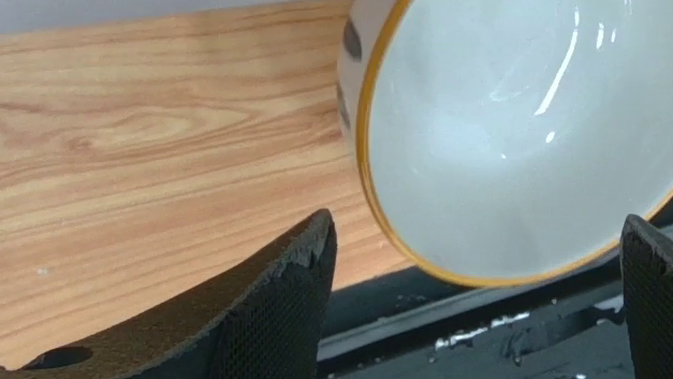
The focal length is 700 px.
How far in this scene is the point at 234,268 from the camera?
0.115m

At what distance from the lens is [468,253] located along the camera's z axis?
7.05 inches

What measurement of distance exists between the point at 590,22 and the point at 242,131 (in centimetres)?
10.5

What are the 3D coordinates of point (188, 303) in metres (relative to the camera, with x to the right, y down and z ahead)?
(-0.019, 0.015, 0.103)

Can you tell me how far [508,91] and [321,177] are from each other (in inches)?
2.52

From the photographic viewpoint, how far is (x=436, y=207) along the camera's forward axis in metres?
0.177

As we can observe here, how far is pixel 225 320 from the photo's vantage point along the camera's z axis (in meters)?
0.094

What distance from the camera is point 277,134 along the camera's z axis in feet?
0.691

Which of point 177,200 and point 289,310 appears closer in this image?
point 289,310

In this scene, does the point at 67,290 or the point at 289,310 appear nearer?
the point at 289,310

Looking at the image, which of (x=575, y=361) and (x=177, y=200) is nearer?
(x=177, y=200)

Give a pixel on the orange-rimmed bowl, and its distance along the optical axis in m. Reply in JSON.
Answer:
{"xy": [542, 129], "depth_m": 0.196}

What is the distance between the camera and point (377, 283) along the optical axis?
265 millimetres

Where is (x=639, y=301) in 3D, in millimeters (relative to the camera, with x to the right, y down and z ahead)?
(56, 21, 124)

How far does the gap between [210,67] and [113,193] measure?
0.046 metres

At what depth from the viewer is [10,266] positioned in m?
0.215

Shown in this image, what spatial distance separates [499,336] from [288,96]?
0.135 metres

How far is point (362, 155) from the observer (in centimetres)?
14.8
